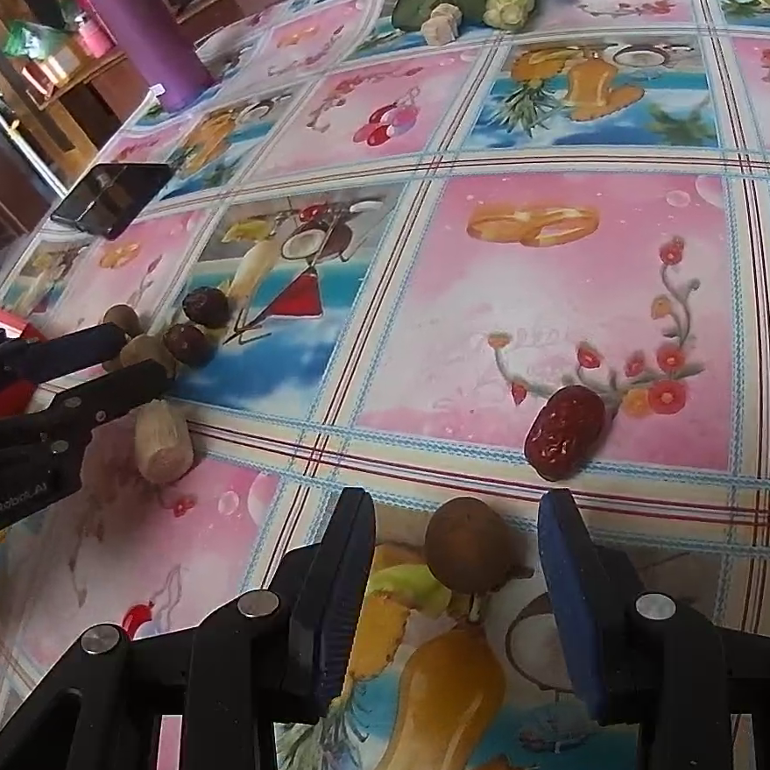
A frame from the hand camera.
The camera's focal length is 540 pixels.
Q: Mirror the photo across its vertical centre line. From the wrinkled red date near 563,437, which way is the black phone near 110,196 now, right or left?
[1] right
[2] left
A: [1]
Q: Swiping on a touchscreen showing this image from the black phone near 110,196 straight over to the brown round fruit near 470,552, would the swipe go right or left?
[1] right
[2] left
A: [1]
Q: Suppose the wrinkled red date near 563,437 were placed in the black phone near 110,196's spot. Would it appear smaller in the camera image than it does now?
[1] no
[2] yes
A: [2]
Q: Applying a synthetic depth-of-field filter focused right near the lens, which would lose more detail, the wrinkled red date near 563,437 or the black phone near 110,196?
[1] the black phone
[2] the wrinkled red date
A: [1]
